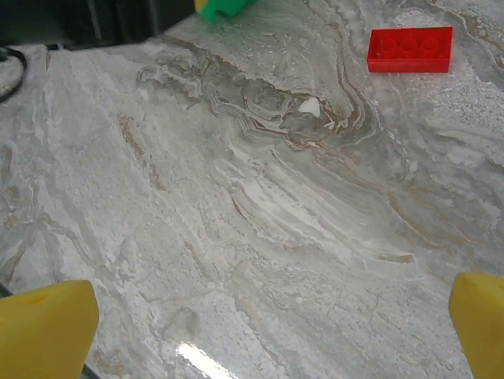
[request] How far must the jaws travel forward to reach the level of the red lego brick at 399,50?
[reply] About 0.238 metres.
[request] How much should the hand move in the plane at right angles to the fingers to point right at the red lego brick at 399,50?
[reply] 0.107 metres to the right, 0.024 metres up.
